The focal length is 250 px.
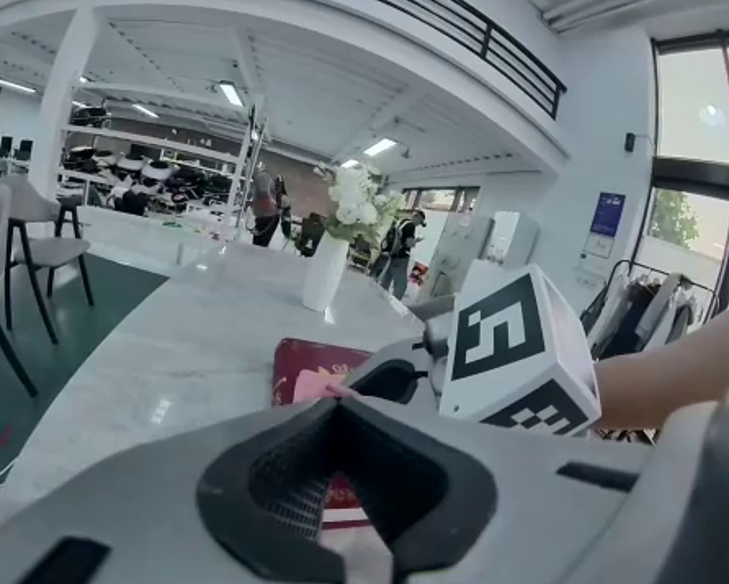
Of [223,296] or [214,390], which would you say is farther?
[223,296]

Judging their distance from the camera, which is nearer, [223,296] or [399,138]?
[223,296]

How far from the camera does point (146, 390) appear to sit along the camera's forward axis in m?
0.20

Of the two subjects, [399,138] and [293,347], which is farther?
[399,138]

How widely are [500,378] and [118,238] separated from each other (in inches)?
128.47

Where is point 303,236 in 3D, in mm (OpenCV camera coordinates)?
(-1114, -1023, 4352)

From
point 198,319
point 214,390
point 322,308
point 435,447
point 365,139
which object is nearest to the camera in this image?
point 435,447

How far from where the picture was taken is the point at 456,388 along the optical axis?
12.0 cm

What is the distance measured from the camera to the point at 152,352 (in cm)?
24.5

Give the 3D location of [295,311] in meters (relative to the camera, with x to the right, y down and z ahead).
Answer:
(-0.150, 0.044, 0.523)

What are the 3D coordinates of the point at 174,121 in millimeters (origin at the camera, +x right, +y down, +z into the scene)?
(-4224, -3868, 3865)

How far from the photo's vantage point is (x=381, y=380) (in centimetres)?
21.2

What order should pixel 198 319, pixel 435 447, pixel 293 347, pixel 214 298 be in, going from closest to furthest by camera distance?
pixel 435 447, pixel 293 347, pixel 198 319, pixel 214 298

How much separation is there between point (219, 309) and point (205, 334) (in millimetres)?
88

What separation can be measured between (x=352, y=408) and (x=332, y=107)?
14.113 feet

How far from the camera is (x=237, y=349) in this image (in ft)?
1.09

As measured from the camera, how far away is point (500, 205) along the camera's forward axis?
10.944ft

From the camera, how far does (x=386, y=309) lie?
0.77 m

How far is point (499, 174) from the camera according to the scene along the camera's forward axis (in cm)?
342.1

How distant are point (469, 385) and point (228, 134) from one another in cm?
632.4

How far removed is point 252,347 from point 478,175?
4514mm

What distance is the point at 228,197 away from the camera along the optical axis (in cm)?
187.0

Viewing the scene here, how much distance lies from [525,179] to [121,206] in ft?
20.47
